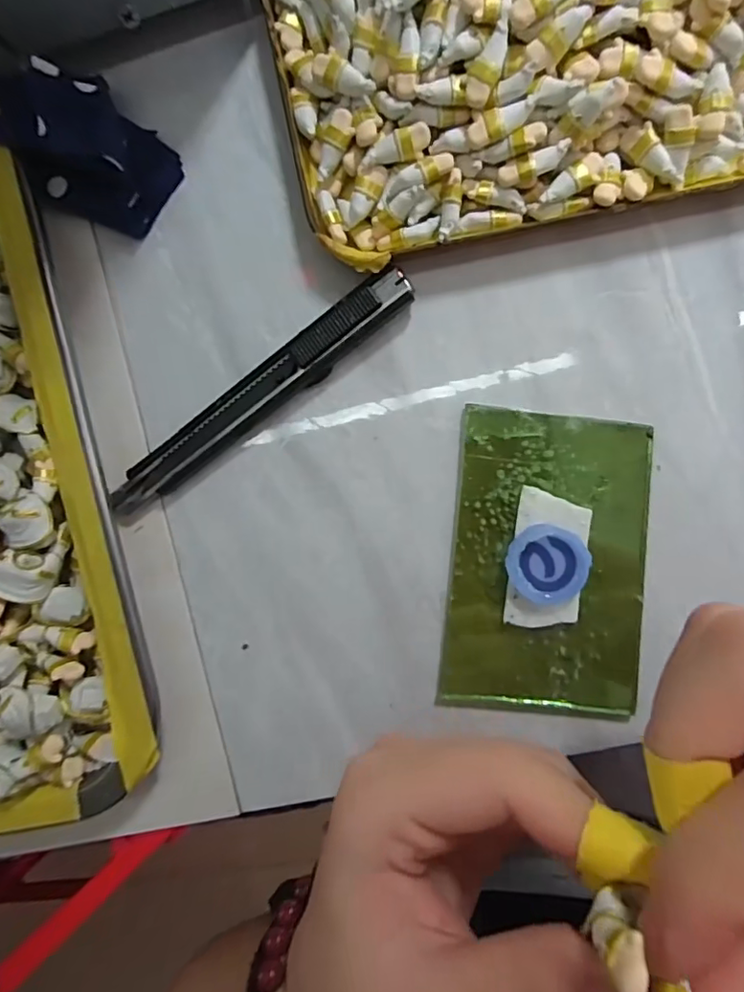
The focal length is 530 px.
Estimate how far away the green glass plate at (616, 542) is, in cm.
18.4
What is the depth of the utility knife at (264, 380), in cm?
19.0
